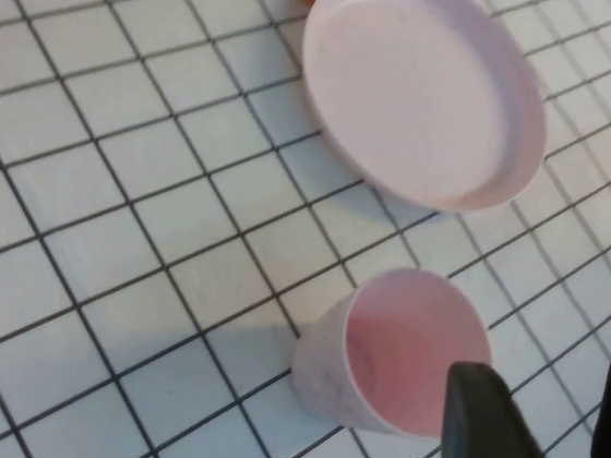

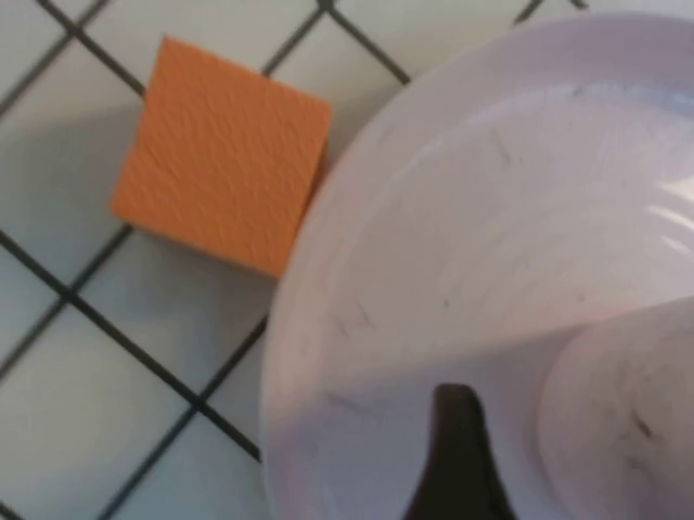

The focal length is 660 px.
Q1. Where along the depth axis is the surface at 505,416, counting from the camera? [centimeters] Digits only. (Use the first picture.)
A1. 9.3

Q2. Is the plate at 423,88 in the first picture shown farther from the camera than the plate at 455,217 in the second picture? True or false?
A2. true

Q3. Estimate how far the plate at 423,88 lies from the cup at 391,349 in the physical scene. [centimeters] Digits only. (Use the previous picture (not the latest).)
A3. 20.6

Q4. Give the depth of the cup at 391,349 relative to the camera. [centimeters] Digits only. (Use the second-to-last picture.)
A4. 35.4

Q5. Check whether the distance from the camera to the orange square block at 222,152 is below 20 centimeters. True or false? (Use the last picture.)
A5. true

